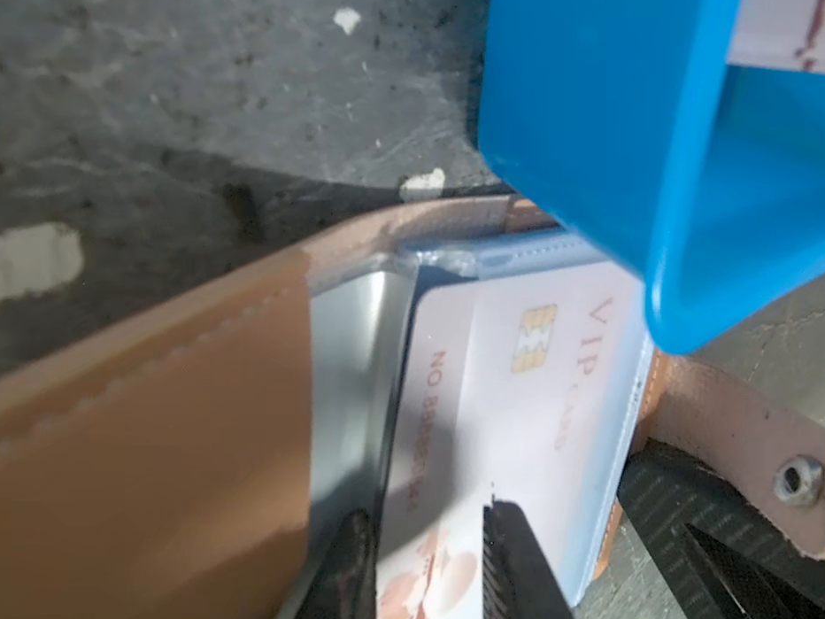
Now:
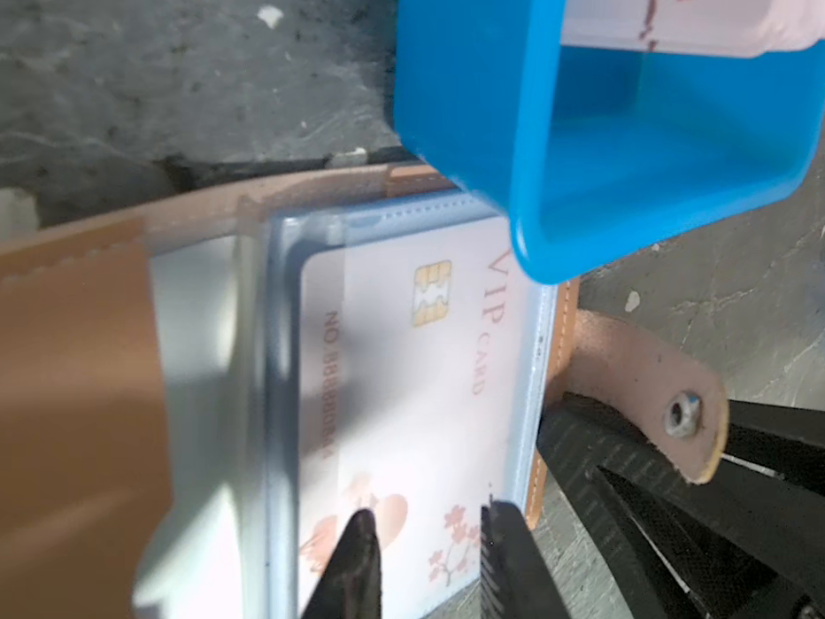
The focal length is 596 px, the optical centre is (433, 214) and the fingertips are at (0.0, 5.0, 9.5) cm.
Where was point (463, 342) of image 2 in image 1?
[554, 393]
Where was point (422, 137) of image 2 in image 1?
[514, 162]
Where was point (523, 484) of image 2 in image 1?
[599, 534]
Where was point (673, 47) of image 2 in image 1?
out of view
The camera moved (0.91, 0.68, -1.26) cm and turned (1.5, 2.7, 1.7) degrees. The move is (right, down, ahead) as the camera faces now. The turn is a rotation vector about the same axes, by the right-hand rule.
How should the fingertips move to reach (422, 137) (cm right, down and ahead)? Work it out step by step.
Same point in image 1: (514, 162)
Lens distortion: small
Corrected for the turn = (514, 162) rotated by (-1.5, -2.7, -1.7) degrees = (484, 176)
Disparity in x = 484 - 422 = 62 px
Pixels from centre = 484 - 433 = 51 px
Depth = (focal length * move right - pixels from centre * move ahead) / disparity = (596 * 0.91 - 51 * (-1.26)) / 62 = (542.36 - (-64.26)) / 62 = 606.62 / 62 = 9.8 cm
Right of the camera = (x - centre x) * depth / focal length = (422 - 433) * 9.8 / 596 = -0.2 cm
Down from the camera = (y - centre y) * depth / focal length = (137 - 214) * 9.8 / 596 = -1.3 cm
From the fingertips = (right, down, depth) - fingertips = (-0.2, -1.3, 9.8) - (0.0, 5.0, 9.5) = (-0.2, -6.3, 0.3) cm
Between the fingers? no
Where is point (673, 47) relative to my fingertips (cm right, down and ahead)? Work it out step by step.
Same point in image 1: out of view, so can't triangulate
Depth ~ 8.4 cm
Right of the camera = (x - centre x) * depth / focal length = (673 - 433) * 8.4 / 596 = 3.4 cm
Down from the camera = (y - centre y) * depth / focal length = (47 - 214) * 8.4 / 596 = -2.4 cm
From the fingertips = (right, down, depth) - fingertips = (3.4, -2.4, 8.4) - (0.0, 5.0, 9.5) = (3.4, -7.4, -1.1) cm
Between the fingers? no
